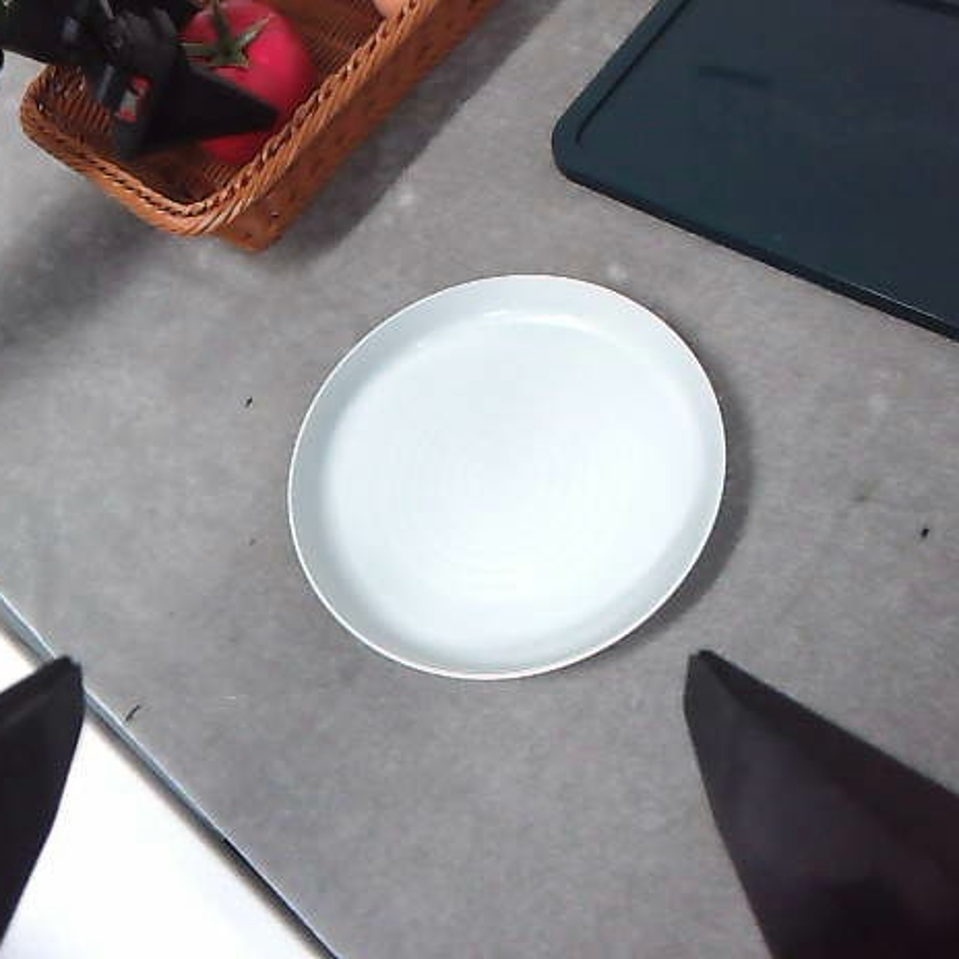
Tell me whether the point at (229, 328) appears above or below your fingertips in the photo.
Above.

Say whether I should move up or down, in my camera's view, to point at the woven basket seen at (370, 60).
Up.

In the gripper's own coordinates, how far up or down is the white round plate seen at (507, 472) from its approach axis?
Down 79 mm.

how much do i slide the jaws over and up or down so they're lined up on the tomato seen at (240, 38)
Left 72 mm; up 100 mm.

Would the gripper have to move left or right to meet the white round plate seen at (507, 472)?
Right.

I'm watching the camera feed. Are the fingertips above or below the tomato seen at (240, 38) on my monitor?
Below.

